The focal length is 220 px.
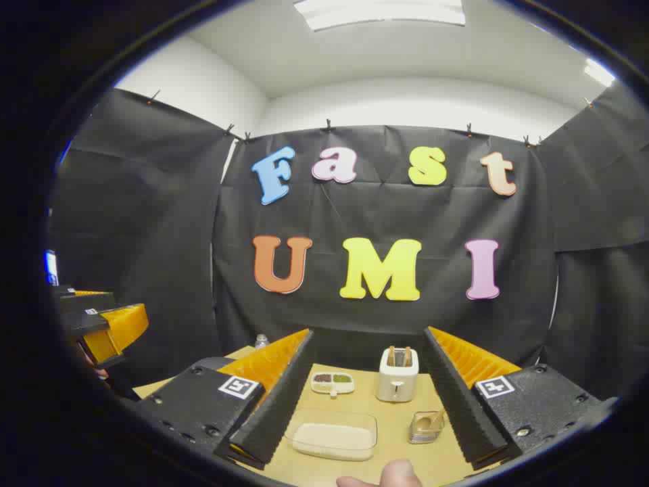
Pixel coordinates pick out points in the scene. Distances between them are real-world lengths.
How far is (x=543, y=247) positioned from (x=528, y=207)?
0.255 m

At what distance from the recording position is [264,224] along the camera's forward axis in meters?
1.149

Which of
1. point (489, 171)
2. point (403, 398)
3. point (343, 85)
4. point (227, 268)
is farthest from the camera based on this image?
point (343, 85)

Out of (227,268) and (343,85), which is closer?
(227,268)

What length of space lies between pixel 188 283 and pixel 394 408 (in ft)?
3.612

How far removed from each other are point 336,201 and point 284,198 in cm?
28.7

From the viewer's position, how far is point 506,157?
82.2 cm

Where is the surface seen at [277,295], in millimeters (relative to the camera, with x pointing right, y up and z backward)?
(-246, -296, -1061)

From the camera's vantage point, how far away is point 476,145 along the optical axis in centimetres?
91.2

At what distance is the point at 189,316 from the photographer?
0.920 meters

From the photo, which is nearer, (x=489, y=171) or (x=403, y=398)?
(x=403, y=398)

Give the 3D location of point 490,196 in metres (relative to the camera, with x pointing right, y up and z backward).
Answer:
(0.809, 0.279, -0.825)

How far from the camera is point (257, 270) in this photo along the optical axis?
3.624ft

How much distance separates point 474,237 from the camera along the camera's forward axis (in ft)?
2.706

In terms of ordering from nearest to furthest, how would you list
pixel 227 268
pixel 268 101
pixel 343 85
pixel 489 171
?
1. pixel 489 171
2. pixel 227 268
3. pixel 343 85
4. pixel 268 101

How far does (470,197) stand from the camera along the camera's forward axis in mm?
862

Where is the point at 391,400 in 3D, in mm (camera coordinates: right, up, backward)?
(182, -575, -497)

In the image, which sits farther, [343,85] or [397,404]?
[343,85]

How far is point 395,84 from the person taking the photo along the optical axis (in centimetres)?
151.2

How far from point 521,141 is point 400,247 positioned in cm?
118.4

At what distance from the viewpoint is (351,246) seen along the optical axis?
3.318 ft

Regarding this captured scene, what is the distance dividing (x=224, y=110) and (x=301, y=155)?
1.226 metres

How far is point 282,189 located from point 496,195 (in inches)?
44.68
